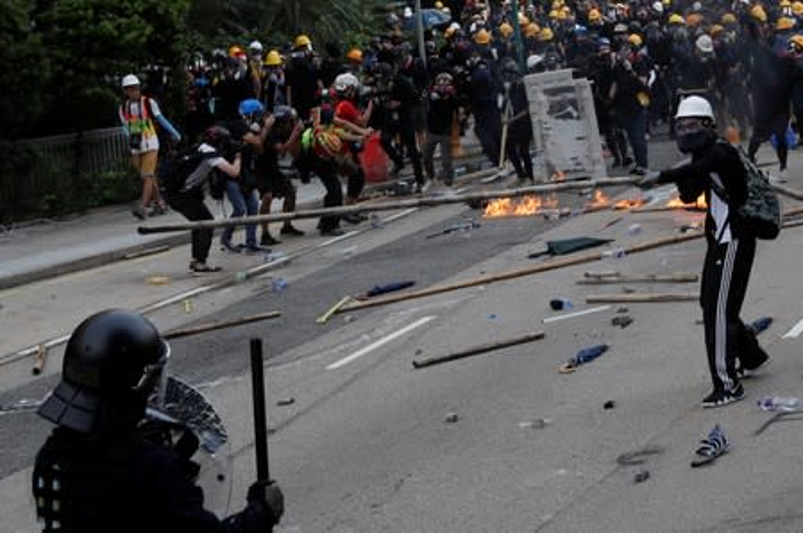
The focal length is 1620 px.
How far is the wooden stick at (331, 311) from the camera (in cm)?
1407.0
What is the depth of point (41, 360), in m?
13.309
